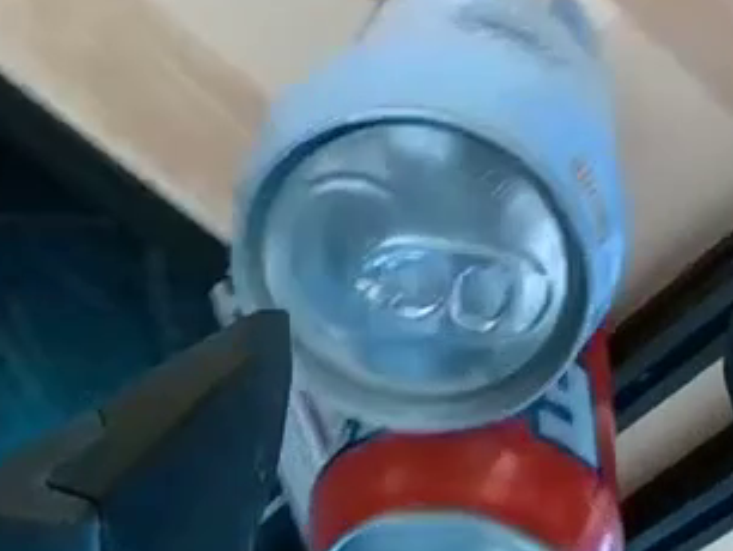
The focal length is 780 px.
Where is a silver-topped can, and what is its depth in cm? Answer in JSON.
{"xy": [432, 235], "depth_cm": 11.5}
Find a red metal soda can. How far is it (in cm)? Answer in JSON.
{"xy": [468, 516], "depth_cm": 14.0}
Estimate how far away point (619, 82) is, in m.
0.219
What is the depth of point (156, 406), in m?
0.073
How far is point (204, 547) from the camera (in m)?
0.077
